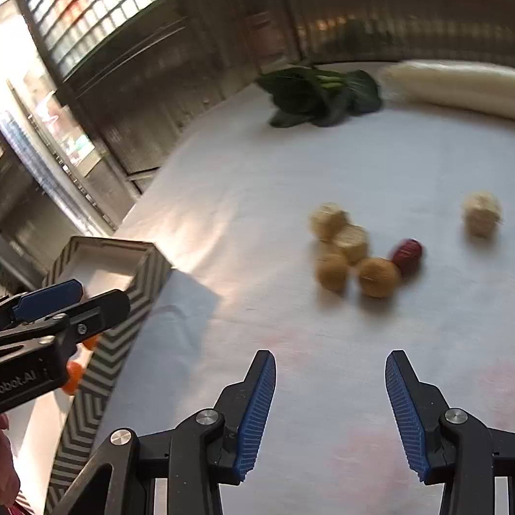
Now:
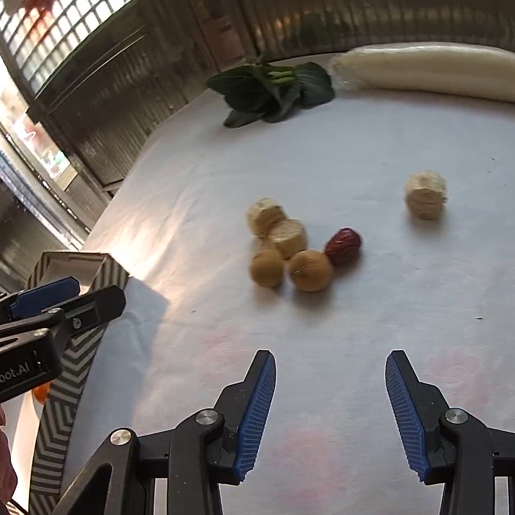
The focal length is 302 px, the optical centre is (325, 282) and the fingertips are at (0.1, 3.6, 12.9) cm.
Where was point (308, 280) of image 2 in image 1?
[378, 286]
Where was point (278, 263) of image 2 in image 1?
[344, 268]
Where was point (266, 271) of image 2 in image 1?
[333, 275]
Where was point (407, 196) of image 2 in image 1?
[467, 215]
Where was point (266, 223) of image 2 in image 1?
[330, 227]
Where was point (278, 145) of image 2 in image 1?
[330, 150]
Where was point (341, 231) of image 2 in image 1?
[407, 242]
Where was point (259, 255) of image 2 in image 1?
[326, 259]
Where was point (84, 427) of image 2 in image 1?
[115, 421]
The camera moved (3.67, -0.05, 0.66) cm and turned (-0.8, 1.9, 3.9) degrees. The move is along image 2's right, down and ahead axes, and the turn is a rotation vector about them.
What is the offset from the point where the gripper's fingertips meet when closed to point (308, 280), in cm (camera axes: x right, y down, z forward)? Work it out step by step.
In image 1: (378, 286)
Lens distortion: small
With the camera's turn undone = (378, 286) rotated by (0.8, -1.9, -3.9) degrees = (368, 279)
Disparity in x = 368 - 308 = 60 px
Pixels from centre = 368 - 325 = 43 px
Depth = (focal length × move right - pixels from centre × move ahead) / disparity = (302 × 3.67 - 43 × 0.66) / 60 = (1108.34 - 28.38) / 60 = 1079.96 / 60 = 18.0 cm
Right of the camera = (x - centre x) × depth / focal length = (308 - 325) × 18.0 / 302 = -1.0 cm
Down from the camera = (y - centre y) × depth / focal length = (280 - 282) × 18.0 / 302 = -0.1 cm
From the fingertips = (right, down, depth) - fingertips = (-1.0, -0.1, 18.0) - (0.1, 3.6, 12.9) = (-1.1, -3.7, 5.1) cm
Between the fingers? no
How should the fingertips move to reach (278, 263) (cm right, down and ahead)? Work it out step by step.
In image 1: (344, 268)
Lens distortion: small
With the camera's turn undone = (344, 268) rotated by (0.8, -1.9, -3.9) degrees = (333, 263)
Disparity in x = 333 - 278 = 55 px
Pixels from centre = 333 - 325 = 8 px
Depth = (focal length × move right - pixels from centre × move ahead) / disparity = (302 × 3.67 - 8 × 0.66) / 55 = (1108.34 - 5.28) / 55 = 1103.06 / 55 = 20.1 cm
Right of the camera = (x - centre x) × depth / focal length = (278 - 325) × 20.1 / 302 = -3.1 cm
Down from the camera = (y - centre y) × depth / focal length = (263 - 282) × 20.1 / 302 = -1.3 cm
From the fingertips = (right, down, depth) - fingertips = (-3.1, -1.3, 20.1) - (0.1, 3.6, 12.9) = (-3.2, -4.9, 7.2) cm
Between the fingers? no
